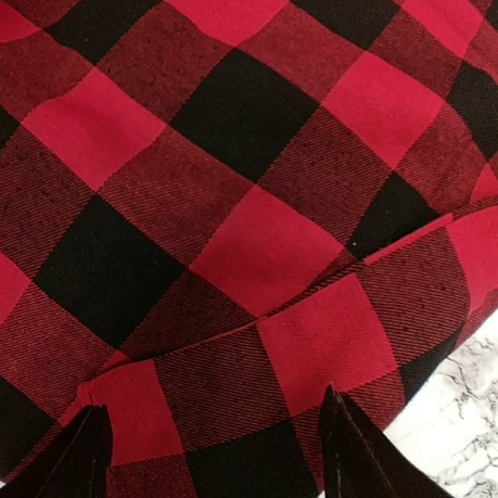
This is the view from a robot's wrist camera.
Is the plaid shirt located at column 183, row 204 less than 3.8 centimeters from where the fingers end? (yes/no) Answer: no
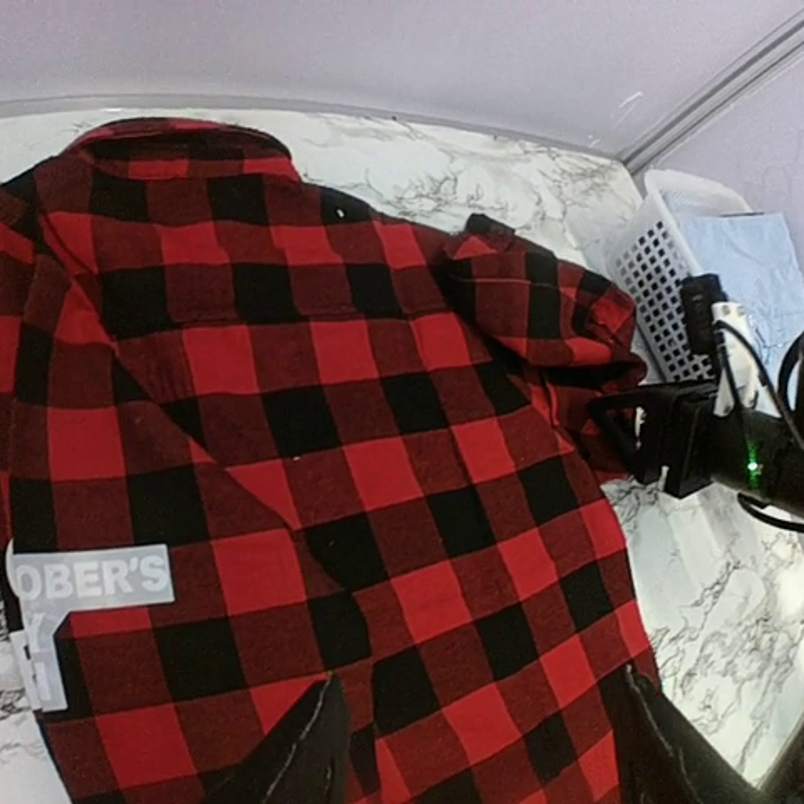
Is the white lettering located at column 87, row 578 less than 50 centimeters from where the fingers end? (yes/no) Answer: yes
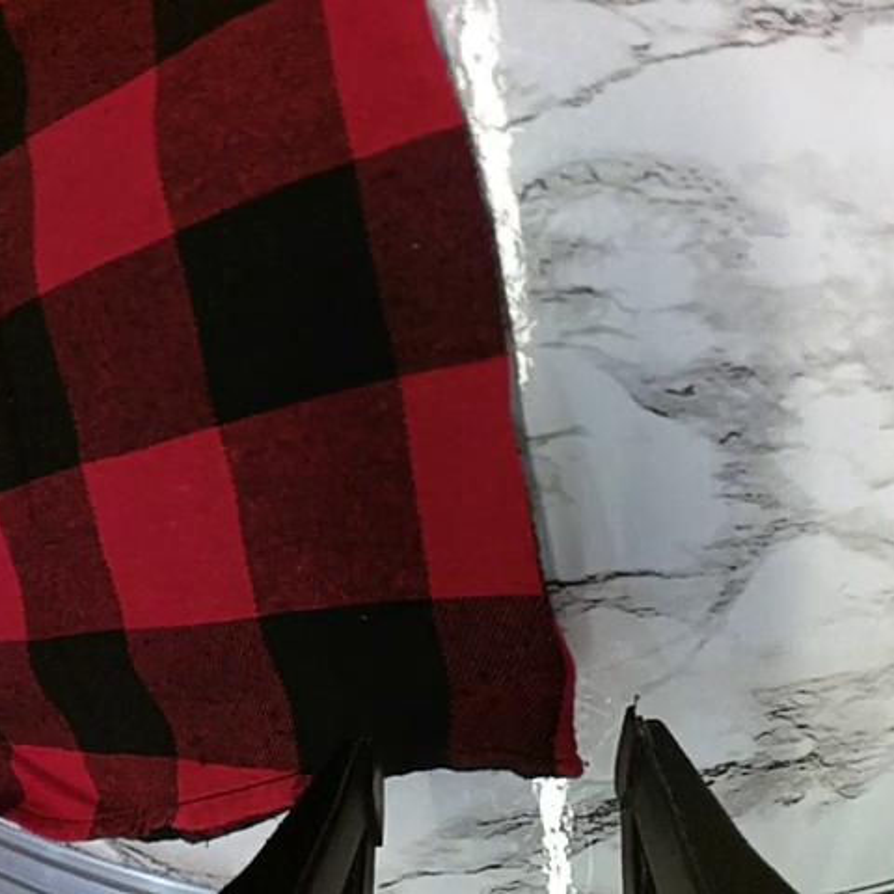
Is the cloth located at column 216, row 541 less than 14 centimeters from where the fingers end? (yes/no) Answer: yes
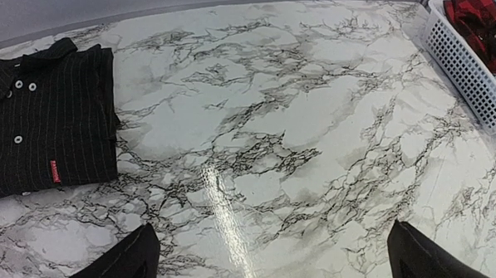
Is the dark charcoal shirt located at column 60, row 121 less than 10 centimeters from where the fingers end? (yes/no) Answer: no
